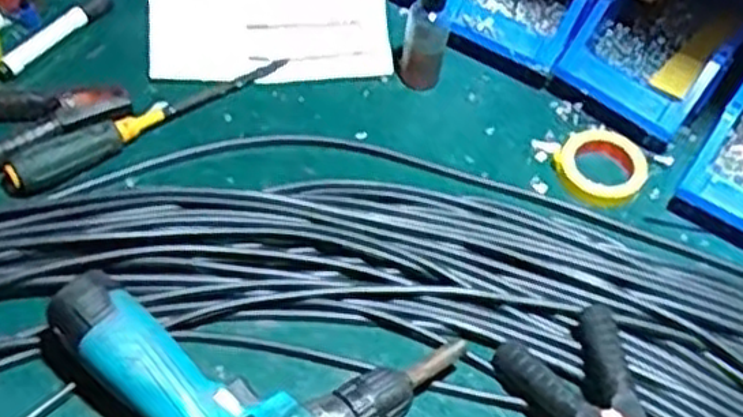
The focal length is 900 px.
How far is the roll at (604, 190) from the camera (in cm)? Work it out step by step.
Edge pixels: (553, 166), (649, 166)
Actual size ~ 7.7 cm
Apparent size = 649 - 553 = 96 px
Distance = focal length * actual size / apparent size = 900 * 7.7 / 96 = 72.2 cm
